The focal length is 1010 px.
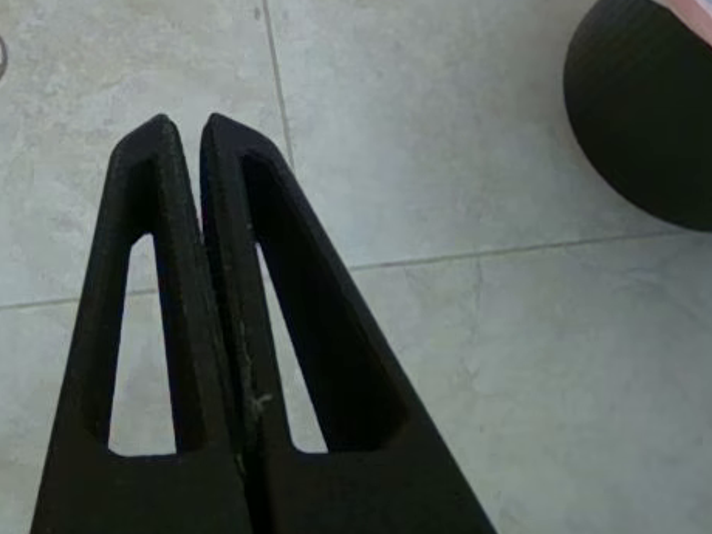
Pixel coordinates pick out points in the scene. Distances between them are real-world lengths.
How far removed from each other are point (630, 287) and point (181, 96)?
335 mm

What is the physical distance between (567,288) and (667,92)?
0.161 meters

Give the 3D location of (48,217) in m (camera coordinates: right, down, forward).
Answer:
(-0.211, -0.033, 0.664)

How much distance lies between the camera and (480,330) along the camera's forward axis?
0.717 metres

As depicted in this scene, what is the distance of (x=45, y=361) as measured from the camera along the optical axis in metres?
0.653

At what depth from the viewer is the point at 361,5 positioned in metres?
0.743

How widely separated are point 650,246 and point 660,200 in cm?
3.7

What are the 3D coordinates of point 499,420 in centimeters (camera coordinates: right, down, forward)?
(8.8, 10.0, 70.8)

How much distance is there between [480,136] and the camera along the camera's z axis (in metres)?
0.743

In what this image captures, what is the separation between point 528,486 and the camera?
2.310 ft

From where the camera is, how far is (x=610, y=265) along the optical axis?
74.7 cm

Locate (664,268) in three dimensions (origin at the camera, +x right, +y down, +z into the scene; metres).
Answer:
(0.204, -0.001, 0.756)

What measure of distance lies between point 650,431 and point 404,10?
1.092ft

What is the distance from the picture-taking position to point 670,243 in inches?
29.96

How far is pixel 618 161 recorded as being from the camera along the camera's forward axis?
2.394 ft

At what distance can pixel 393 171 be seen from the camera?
724mm
